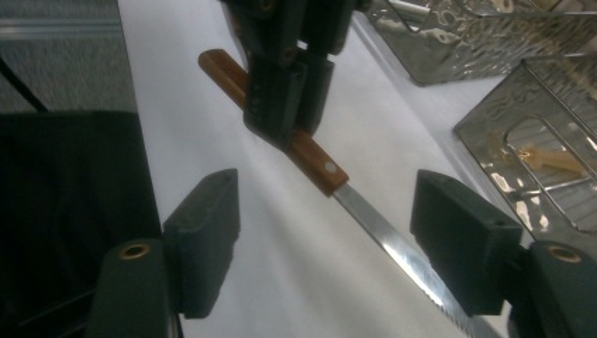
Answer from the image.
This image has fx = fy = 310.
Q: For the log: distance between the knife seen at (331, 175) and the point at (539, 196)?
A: approx. 18 cm
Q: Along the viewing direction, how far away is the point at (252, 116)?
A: approx. 14 cm
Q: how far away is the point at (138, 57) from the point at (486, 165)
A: approx. 28 cm
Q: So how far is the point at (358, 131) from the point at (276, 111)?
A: approx. 13 cm
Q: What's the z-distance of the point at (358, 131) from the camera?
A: approx. 24 cm
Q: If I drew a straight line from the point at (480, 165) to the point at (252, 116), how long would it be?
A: approx. 21 cm
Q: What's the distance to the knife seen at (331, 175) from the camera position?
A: approx. 14 cm
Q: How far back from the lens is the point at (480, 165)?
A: approx. 25 cm
